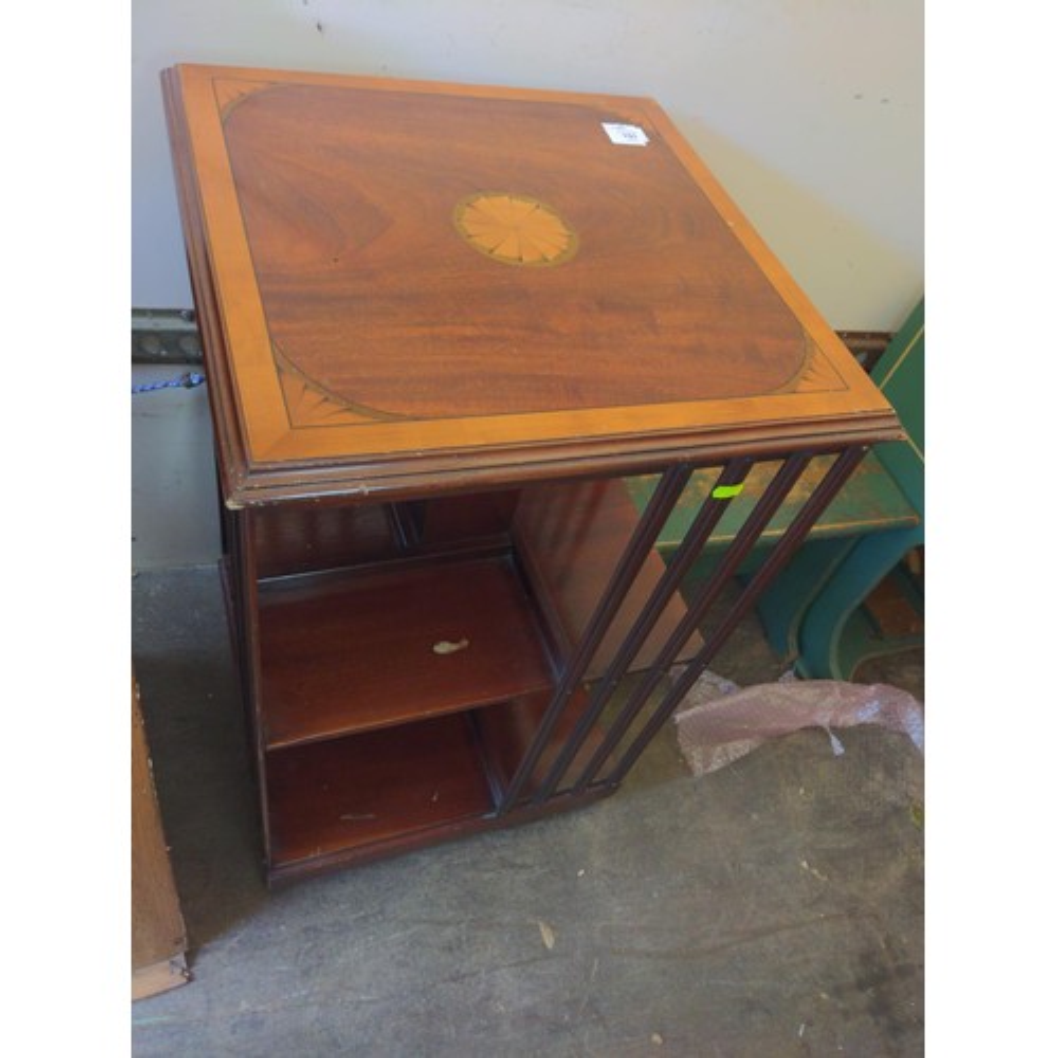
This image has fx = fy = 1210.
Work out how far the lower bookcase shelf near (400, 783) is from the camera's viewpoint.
Approximately 1.376 meters.
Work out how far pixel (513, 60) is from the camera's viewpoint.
Approximately 1.194 meters.
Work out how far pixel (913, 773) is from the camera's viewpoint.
Approximately 1.647 meters.
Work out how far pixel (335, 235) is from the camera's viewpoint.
Approximately 0.965 meters.
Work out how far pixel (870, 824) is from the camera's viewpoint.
Approximately 1.578 meters.
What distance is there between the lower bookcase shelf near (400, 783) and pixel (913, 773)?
0.721 meters or so.
